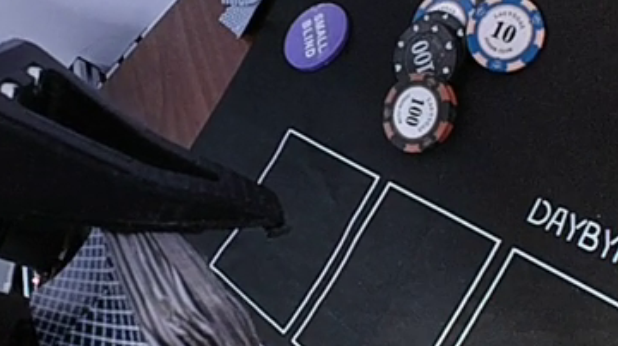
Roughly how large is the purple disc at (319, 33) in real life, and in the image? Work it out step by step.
Physical size ≈ 4.7 cm
Opposite edges: (290, 63), (343, 10)
Size in pixels = √((343 - 290)² + (63 - 10)²) = 75 px
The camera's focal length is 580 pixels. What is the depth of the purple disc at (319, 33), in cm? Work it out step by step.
Depth = focal length × physical size / size in pixels = 580 × 4.7 / 75 = 36.3 cm
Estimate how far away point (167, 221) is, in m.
0.110
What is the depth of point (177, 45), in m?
0.484
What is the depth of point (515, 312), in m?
0.213
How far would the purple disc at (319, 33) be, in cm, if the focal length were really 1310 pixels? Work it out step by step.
Depth = focal length × physical size / size in pixels = 1310 × 4.7 / 75 = 82.1 cm
